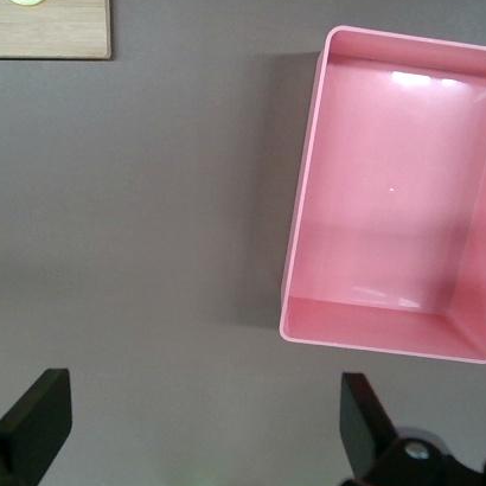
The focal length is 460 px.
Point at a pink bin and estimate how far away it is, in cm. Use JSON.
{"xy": [433, 134], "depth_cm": 54.0}
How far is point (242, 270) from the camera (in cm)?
58.3
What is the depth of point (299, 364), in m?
0.612
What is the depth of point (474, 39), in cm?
51.7
